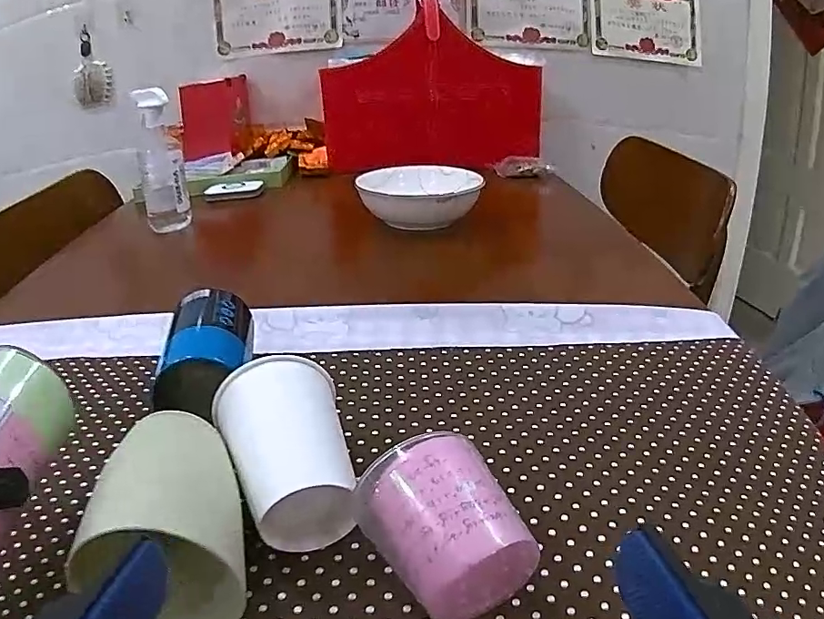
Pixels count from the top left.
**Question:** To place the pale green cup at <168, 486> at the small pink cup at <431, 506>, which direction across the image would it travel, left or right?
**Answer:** right

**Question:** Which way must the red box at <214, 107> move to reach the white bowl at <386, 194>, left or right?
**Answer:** right

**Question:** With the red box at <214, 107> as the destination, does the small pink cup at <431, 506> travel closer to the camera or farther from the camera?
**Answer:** farther

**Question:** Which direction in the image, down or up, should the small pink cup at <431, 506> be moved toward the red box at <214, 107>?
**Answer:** up

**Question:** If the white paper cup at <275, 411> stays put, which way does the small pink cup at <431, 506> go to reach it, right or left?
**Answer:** left

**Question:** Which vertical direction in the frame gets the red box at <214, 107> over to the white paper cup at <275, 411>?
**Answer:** down

